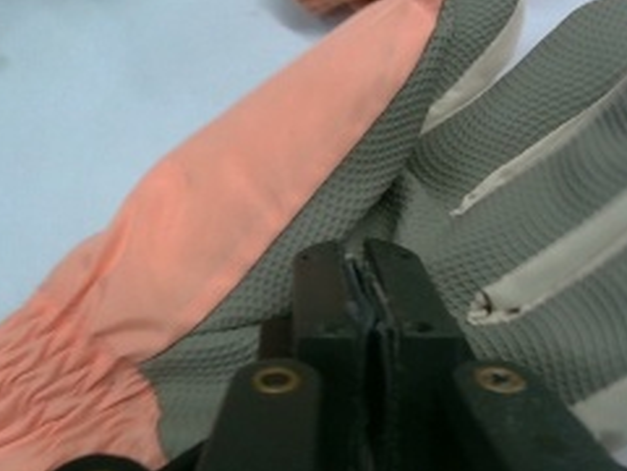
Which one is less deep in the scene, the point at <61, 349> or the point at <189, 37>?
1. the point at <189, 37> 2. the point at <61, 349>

2

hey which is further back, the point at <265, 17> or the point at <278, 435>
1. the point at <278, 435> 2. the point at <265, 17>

2

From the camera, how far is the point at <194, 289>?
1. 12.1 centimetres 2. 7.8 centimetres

1

